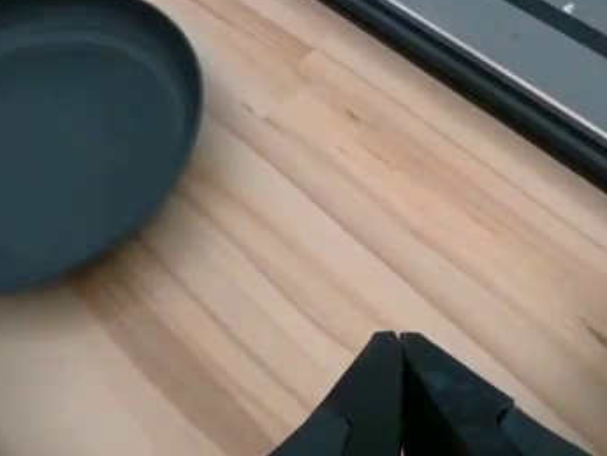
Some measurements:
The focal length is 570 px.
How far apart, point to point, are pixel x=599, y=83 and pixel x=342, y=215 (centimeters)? 139.6
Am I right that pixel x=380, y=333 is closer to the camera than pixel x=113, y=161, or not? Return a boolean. True
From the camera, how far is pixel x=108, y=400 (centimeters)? 31.7
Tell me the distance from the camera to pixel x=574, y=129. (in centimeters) 35.1
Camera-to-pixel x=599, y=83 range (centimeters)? 146.8
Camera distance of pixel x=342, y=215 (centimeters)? 35.8
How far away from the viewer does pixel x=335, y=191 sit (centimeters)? 36.7
